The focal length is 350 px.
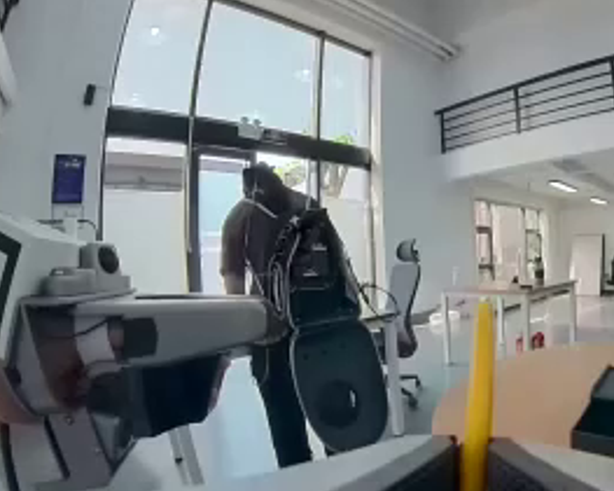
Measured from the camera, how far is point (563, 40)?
11.315 ft

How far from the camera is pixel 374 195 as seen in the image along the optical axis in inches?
195.32

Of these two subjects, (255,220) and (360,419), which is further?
(255,220)

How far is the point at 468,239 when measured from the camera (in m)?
5.53

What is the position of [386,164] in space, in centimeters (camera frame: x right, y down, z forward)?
(105.5, -114.3, 489.1)

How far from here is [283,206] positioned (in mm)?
1383

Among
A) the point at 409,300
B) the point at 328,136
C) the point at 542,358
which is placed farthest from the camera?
the point at 328,136

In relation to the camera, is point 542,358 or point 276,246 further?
point 276,246

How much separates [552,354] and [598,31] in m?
4.70

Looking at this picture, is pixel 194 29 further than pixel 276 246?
Yes

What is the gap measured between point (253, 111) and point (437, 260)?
131.57 inches

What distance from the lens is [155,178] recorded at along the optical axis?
402.5 cm

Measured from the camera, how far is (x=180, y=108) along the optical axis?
13.136 ft

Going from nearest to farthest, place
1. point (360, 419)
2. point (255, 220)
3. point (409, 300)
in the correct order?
point (360, 419) → point (255, 220) → point (409, 300)

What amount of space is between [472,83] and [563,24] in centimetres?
164.6

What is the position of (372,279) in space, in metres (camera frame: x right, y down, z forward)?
(0.908, 0.486, 5.082)

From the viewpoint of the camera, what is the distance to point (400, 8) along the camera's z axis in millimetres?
4685

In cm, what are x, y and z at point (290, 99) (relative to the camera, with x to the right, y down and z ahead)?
(-28.6, -183.5, 458.3)

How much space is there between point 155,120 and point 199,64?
0.80m

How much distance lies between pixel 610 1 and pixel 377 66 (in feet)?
11.14

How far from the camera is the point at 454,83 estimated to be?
5113 millimetres

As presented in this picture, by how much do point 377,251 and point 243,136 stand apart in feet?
7.41

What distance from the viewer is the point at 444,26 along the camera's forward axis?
204.01 inches
